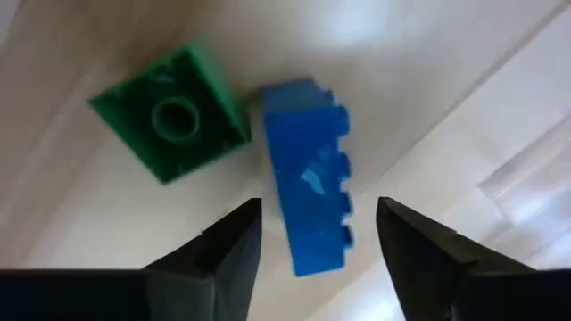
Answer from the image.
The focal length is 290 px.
**how far between the spot at pixel <206, 21> and the blue block at <307, 178>
(A) 5.9 cm
(B) 10.8 cm
(C) 19.9 cm**
A

**how far between the upturned green block at <169, 112> and the spot at pixel <459, 53>
(A) 5.7 cm
(B) 18.4 cm
(C) 10.3 cm**
C

**how far between the spot at pixel <459, 264> and the spot at pixel <354, 156>
(A) 6.8 cm
(B) 1.9 cm
(C) 3.6 cm**
A

**how far between the spot at pixel <211, 21> and the spot at pixel <487, 72>
(A) 4.9 cm
(B) 10.4 cm**
B

**how far away is the blue block at <307, 178> from the camera in this shot
(A) 7.9 cm
(B) 11.2 cm
(C) 22.7 cm
(D) 15.9 cm**
A

**Depth estimate for the upturned green block at <169, 112>, please.
(A) 1.1 cm
(B) 2.2 cm
(C) 4.2 cm
(D) 8.1 cm**
D

**Next: the spot at pixel <459, 264> or the spot at pixel <354, 156>, which is closer to the camera?
(A) the spot at pixel <354, 156>
(B) the spot at pixel <459, 264>**
B

**What's the depth to the spot at pixel <211, 21>?
(A) 15.3 cm
(B) 9.0 cm**
B

